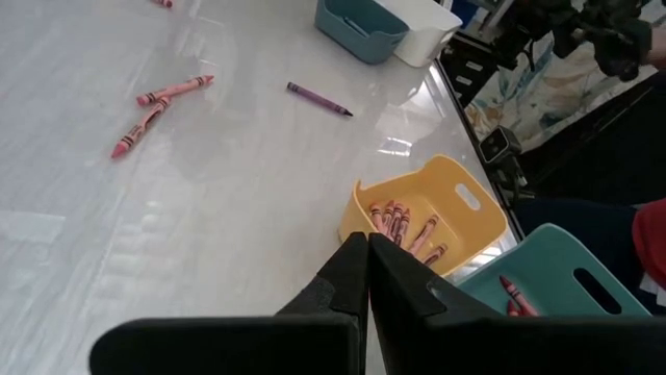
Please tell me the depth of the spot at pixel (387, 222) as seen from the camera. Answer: 33.2 centimeters
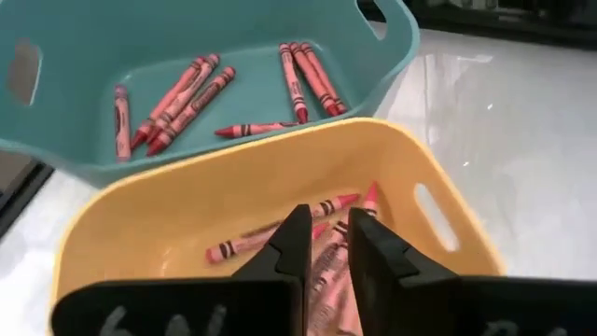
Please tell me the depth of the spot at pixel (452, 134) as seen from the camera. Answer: 22.2 centimeters
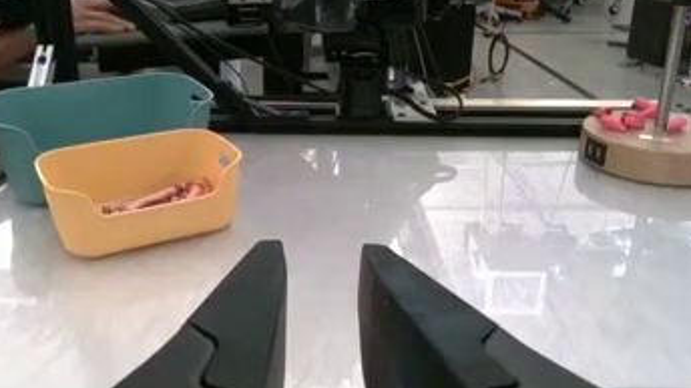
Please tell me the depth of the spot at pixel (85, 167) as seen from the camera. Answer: 58.6 centimeters
